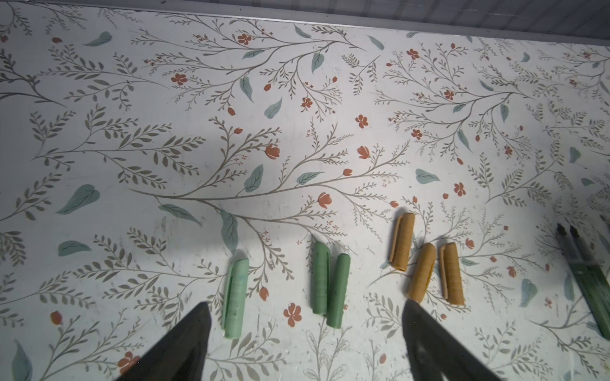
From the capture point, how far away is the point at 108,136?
0.204m

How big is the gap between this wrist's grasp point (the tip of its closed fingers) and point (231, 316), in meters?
0.108

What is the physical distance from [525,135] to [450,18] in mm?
221

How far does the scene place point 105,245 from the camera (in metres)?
0.179

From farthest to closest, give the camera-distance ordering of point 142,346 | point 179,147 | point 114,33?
point 114,33 → point 179,147 → point 142,346

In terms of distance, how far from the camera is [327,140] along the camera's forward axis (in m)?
0.245

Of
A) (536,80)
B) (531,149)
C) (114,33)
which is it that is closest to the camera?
(114,33)

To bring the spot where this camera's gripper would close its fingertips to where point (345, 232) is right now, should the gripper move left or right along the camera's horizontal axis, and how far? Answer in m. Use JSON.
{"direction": "right", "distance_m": 0.042}

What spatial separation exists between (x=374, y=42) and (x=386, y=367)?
36.2cm

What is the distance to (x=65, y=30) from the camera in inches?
8.89

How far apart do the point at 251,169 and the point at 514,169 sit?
0.338 m

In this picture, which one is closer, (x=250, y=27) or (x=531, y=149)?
(x=250, y=27)

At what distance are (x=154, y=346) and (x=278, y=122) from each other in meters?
0.209

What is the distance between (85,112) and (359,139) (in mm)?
281

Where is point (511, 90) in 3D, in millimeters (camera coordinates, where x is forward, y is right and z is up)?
(325, 316, 144)

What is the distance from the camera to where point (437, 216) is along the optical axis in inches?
9.57

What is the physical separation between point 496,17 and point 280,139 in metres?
0.455

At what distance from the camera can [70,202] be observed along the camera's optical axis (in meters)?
0.184

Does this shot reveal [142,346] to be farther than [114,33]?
No

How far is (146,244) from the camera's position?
18.5cm

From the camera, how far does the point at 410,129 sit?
0.886 feet

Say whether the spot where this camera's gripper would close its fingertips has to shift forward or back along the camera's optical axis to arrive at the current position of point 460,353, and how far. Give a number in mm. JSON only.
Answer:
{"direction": "back", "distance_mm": 30}

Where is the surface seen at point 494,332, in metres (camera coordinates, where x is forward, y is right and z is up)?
(0.217, 0.194, -0.136)

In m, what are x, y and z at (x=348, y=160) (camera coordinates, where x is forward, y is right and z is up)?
(0.242, 0.050, 0.032)

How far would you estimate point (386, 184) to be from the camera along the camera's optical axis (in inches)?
9.57

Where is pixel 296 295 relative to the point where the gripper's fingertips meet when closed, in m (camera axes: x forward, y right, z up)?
(0.100, -0.008, -0.039)

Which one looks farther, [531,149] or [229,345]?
[531,149]
